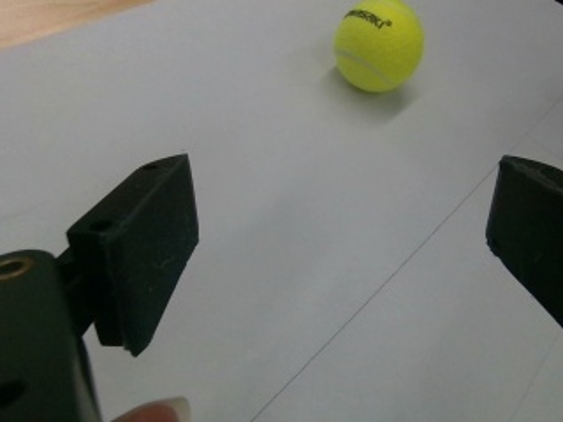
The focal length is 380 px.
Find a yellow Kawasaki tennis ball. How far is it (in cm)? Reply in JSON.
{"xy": [379, 39], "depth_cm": 26.0}
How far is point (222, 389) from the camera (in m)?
0.178
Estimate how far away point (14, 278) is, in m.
0.064
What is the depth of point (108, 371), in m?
0.173
